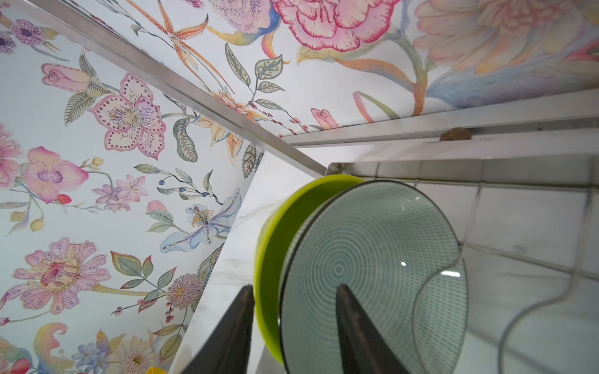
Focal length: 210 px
Check whether pixel (166,239) lies at a greater depth than pixel (91,132). True or false?
true
Taking pixel (524,31) as the reference, how far behind it is pixel (229,198) in depth in m?
0.466 m more distance.
How much distance separates the camera from pixel (51,237) in m?
Looks like 0.439 m.
What depth would a depth sensor at the camera report for pixel (112,15) in m?
I'd say 0.374 m.
Let me know the depth of pixel (296,85). Measure in m.
It's roughly 0.327 m from the lens.
what is distance between pixel (524,31) and pixel (229,198)
Measure in m.
~0.598 m
